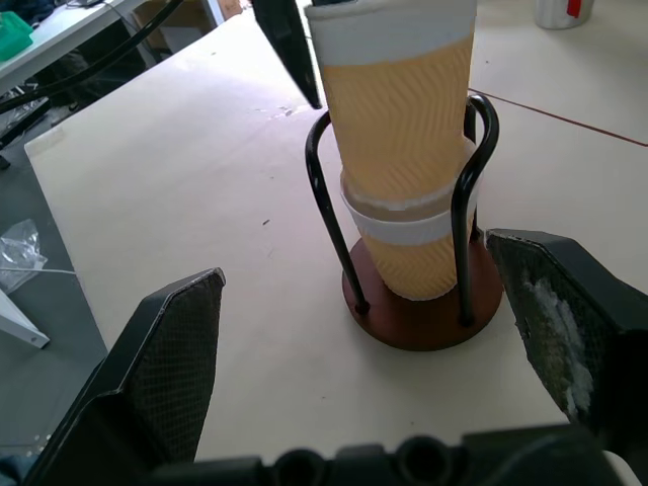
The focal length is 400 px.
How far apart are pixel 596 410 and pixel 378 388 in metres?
0.175

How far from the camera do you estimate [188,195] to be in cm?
39.5

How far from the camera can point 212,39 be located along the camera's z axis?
2.124 feet

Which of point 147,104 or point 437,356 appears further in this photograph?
point 147,104

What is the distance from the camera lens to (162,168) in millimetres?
440

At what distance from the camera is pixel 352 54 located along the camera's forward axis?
13.4 cm

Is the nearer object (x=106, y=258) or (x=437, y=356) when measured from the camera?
(x=437, y=356)

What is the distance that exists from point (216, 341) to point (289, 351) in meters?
0.168

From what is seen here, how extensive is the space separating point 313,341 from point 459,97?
17.0 centimetres

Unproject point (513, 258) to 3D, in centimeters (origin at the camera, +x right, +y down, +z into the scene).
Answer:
(4.3, 0.4, 8.8)

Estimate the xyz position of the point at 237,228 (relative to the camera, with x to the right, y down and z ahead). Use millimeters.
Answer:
(-71, -12, 346)

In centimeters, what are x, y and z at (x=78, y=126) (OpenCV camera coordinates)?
(-34.7, -16.8, 56.9)

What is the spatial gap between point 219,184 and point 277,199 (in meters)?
0.074

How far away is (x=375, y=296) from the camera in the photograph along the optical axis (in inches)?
10.18

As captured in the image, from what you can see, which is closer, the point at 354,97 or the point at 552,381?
the point at 552,381

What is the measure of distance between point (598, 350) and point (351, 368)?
19.0 centimetres

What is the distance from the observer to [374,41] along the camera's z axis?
129 mm

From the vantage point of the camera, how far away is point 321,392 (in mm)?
235

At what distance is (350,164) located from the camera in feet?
0.583

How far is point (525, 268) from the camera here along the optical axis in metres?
0.082

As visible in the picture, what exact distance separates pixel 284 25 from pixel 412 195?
0.290ft

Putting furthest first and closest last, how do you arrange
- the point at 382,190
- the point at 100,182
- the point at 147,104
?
the point at 147,104
the point at 100,182
the point at 382,190

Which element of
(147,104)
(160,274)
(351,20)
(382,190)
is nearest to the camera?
(351,20)
